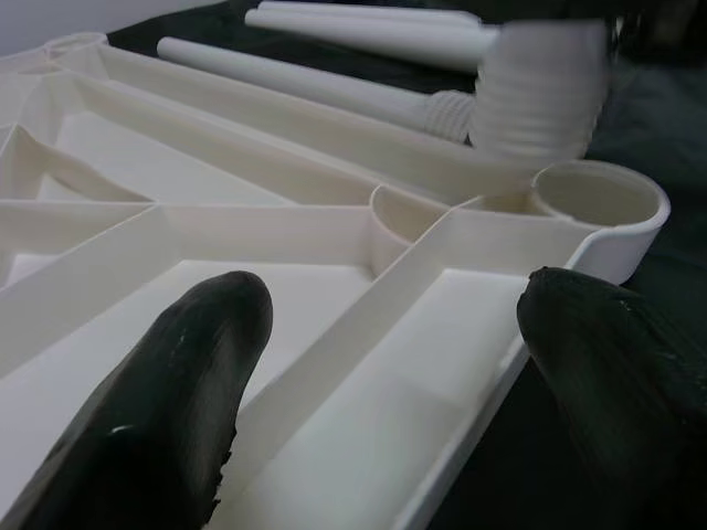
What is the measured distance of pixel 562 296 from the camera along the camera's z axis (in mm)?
82

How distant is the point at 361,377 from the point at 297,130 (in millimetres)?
147

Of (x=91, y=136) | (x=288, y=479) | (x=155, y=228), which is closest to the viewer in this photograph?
(x=288, y=479)

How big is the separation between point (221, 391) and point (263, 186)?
0.583 ft

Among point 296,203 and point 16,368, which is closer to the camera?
point 16,368

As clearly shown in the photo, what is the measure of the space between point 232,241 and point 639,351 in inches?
5.95

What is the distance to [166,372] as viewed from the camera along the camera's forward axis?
0.062 metres

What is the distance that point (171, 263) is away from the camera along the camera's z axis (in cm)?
18.7

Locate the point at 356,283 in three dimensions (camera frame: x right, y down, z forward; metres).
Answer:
(-0.001, 0.008, 0.181)

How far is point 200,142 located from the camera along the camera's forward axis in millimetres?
260

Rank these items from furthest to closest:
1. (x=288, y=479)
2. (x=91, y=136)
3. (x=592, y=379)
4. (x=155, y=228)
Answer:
(x=91, y=136) > (x=155, y=228) > (x=288, y=479) > (x=592, y=379)

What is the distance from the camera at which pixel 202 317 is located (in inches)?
2.75

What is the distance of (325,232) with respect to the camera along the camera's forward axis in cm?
17.6

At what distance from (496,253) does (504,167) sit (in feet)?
0.147

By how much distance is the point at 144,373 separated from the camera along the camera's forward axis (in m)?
0.060

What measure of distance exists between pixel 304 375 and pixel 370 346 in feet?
0.094

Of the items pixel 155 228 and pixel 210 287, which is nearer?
pixel 210 287

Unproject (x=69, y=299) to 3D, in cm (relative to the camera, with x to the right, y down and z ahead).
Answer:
(-10.3, 1.3, 16.0)

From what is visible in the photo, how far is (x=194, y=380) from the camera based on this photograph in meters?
0.065

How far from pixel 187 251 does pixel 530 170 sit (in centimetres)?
14.3

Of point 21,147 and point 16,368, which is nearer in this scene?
point 16,368

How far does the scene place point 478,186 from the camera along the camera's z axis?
192 millimetres

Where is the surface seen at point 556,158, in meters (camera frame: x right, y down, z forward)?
(0.078, -0.041, 0.176)
